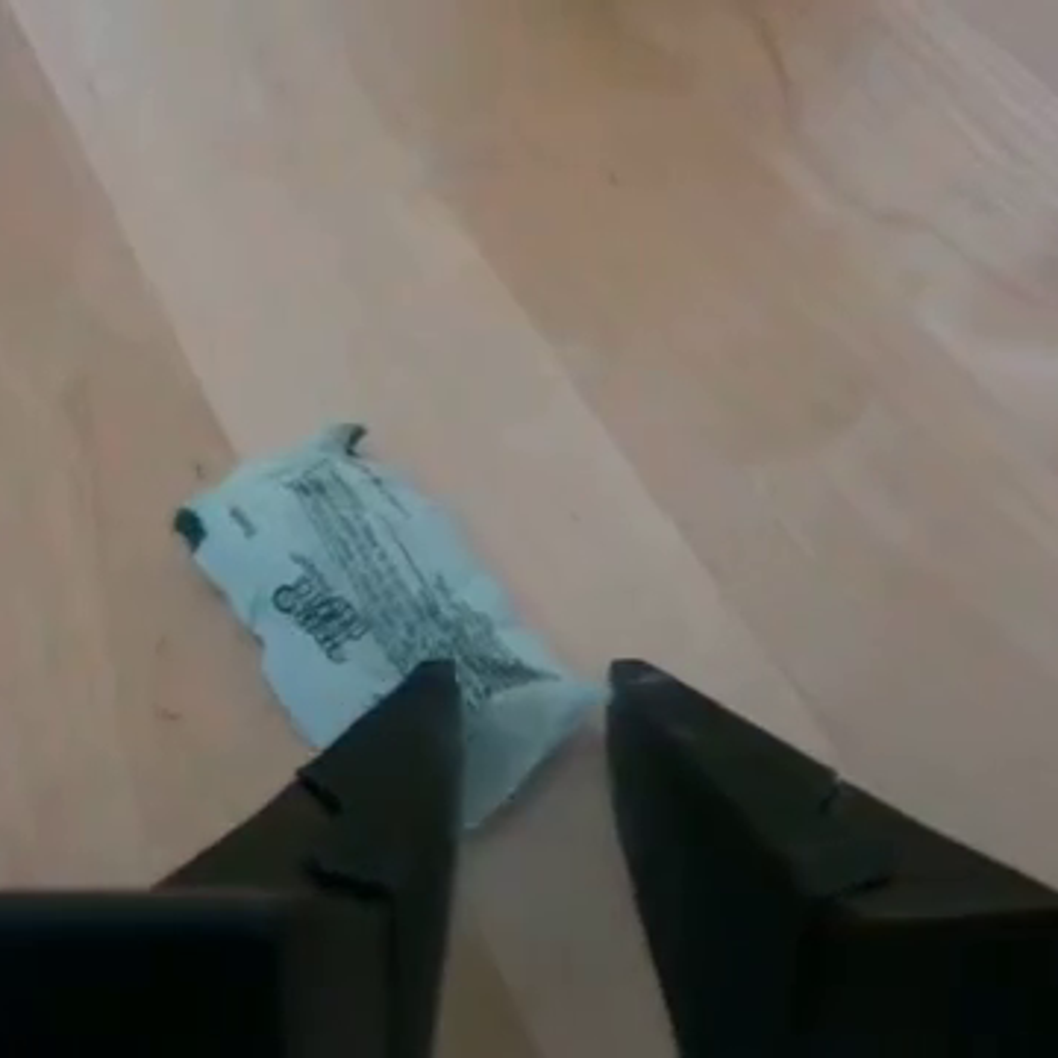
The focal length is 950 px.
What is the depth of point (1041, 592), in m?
0.115
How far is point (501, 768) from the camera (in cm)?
10.9
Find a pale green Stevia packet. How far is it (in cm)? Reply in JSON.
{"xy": [351, 577], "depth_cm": 12.1}
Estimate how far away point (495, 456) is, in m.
0.129
